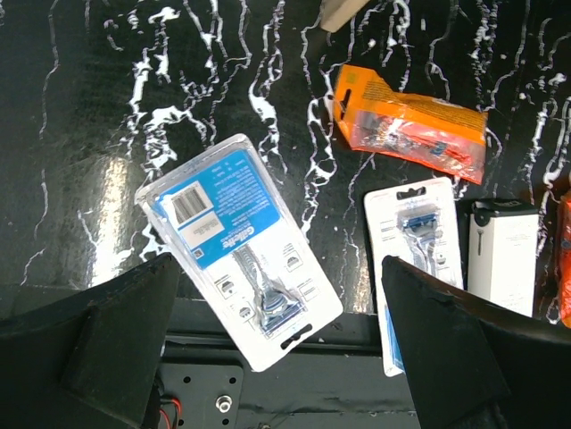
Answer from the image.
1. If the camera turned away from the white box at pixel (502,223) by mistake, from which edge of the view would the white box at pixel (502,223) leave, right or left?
Right
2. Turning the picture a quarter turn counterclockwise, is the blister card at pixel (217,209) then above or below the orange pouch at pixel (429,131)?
Below
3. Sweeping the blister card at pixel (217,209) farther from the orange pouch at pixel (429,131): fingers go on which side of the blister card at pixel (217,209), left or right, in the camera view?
Right
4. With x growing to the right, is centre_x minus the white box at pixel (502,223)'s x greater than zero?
No
